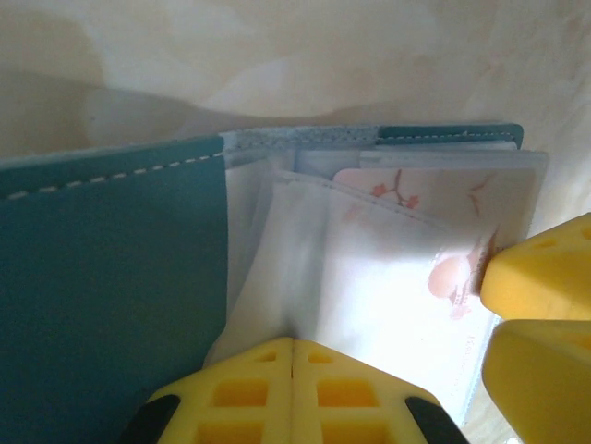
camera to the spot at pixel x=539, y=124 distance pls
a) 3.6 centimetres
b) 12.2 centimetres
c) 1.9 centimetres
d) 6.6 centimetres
b
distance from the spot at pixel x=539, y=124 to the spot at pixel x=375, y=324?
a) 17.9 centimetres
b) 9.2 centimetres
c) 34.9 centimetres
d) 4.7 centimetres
b
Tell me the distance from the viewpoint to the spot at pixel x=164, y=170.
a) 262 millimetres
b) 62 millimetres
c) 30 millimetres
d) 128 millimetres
b
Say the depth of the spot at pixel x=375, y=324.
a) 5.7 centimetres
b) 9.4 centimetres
b
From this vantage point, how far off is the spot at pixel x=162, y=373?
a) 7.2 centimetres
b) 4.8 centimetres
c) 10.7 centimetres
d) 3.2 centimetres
a
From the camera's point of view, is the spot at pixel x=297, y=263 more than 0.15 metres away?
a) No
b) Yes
a
